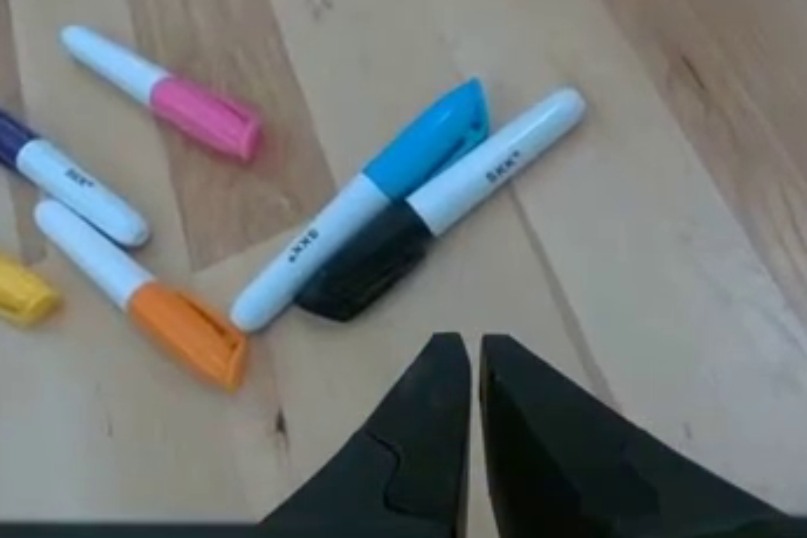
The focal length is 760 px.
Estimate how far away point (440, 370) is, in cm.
9.2
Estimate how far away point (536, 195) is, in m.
0.193
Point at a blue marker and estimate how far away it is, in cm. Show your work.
Position in the image: (450, 129)
Edge pixels: (229, 317), (483, 100)
Apparent span = sqrt((483 - 229)**2 + (317 - 100)**2) = 334 px
Real span ~ 8.6 cm
Depth = focal length * real span / apparent span = 760 * 8.6 / 334 = 19.6 cm
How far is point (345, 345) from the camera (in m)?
0.192
